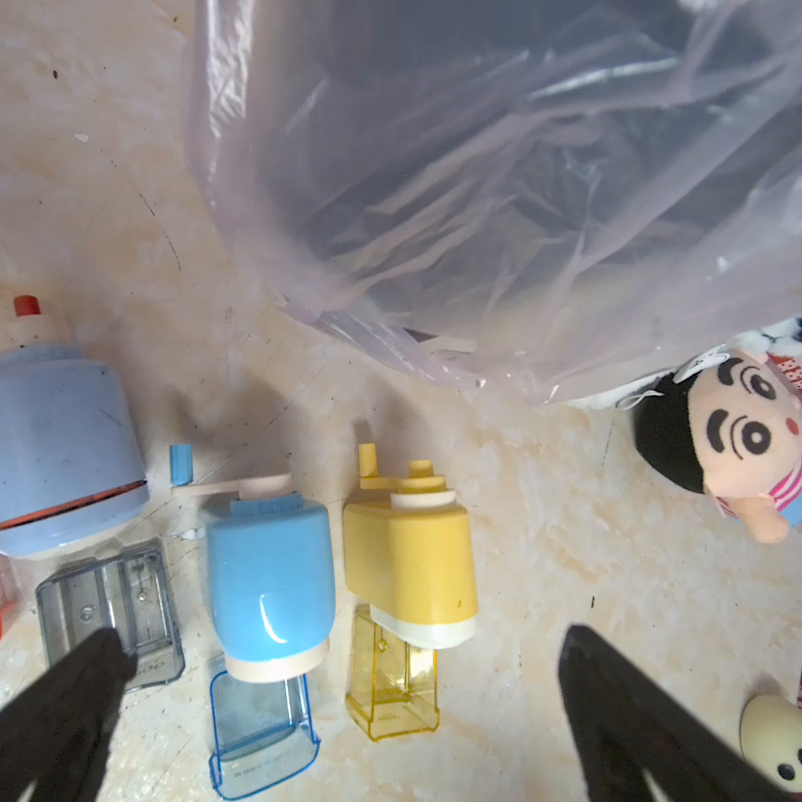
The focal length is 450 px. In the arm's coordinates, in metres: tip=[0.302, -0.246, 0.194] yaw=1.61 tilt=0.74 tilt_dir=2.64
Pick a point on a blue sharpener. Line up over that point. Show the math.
Blue sharpener: pixel (269, 582)
Going straight down, the gripper lands at: (232, 560)
Gap right in the image ≈ 0.015 m
Gap up in the image ≈ -0.009 m
Image right, in the arm's axes = (cos(yaw), sin(yaw)) = (cos(1.61), sin(1.61)) = (-0.039, 0.999)
Image up, in the arm's axes = (-sin(yaw), cos(yaw)) = (-0.999, -0.039)
Move = gap right × image right + gap up × image up = 0.015 × (-0.039, 0.999) + (-0.009) × (-0.999, -0.039) = (0.008, 0.015) m
New position = tip + move = (0.302, -0.246) + (0.008, 0.015) = (0.310, -0.231) m
Length of the move = √(0.008² + 0.015²) = 0.017 m
Lined up to begin with (within 0.02 m)? 0.017 < 0.02, so yes
